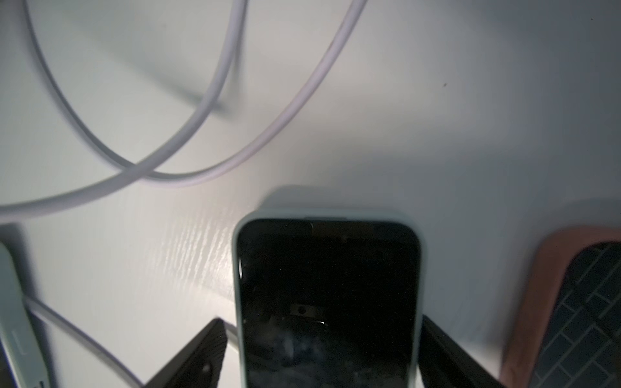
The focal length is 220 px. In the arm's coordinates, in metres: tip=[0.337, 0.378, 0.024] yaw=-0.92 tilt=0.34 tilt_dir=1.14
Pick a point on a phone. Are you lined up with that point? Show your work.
Phone: pixel (328, 274)
Spot straight below the gripper: (314, 325)
Gap right in the picture ≈ 0.006 m
Gap up in the picture ≈ 0.024 m
Picture right, in the arm's axes = (cos(yaw), sin(yaw)) = (cos(-0.92), sin(-0.92)) = (0.606, -0.796)
Picture up, in the arm's axes = (-sin(yaw), cos(yaw)) = (0.796, 0.606)
Move = gap right × picture right + gap up × picture up = 0.006 × (0.606, -0.796) + 0.024 × (0.796, 0.606) = (0.023, 0.010) m
New position = tip + move = (0.337, 0.378) + (0.023, 0.010) = (0.360, 0.388) m
Distance to move = √(0.023² + 0.010²) = 0.025 m
Lined up (within 0.02 m)? 0.025 ≥ 0.02, so no
